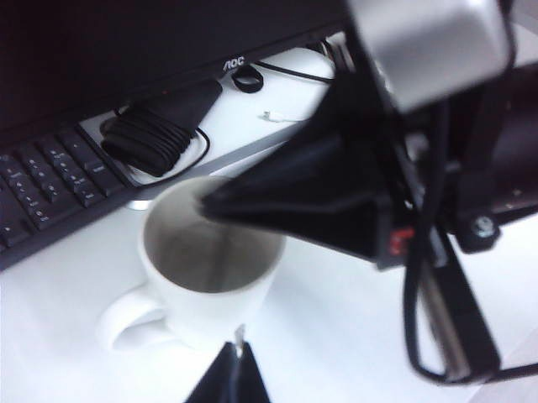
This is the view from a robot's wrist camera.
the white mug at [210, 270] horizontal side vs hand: left
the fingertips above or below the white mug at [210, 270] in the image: below
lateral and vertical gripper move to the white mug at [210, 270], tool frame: left by 4 centimeters / down by 10 centimeters
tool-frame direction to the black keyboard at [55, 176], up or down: down
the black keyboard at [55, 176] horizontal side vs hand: left
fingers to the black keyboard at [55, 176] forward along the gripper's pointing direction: 24 centimeters
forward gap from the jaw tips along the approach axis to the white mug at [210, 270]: 16 centimeters
